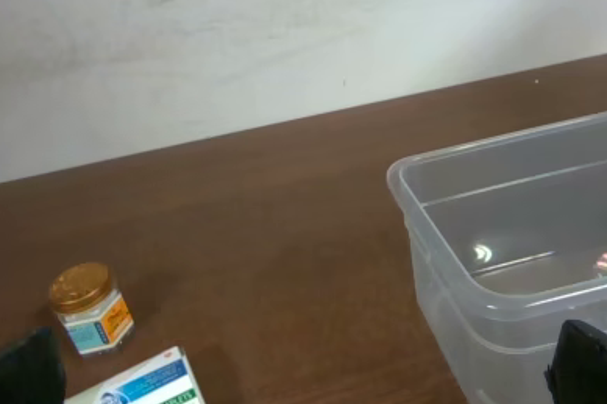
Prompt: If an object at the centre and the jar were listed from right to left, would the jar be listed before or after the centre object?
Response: after

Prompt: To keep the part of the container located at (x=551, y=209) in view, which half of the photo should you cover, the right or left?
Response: left

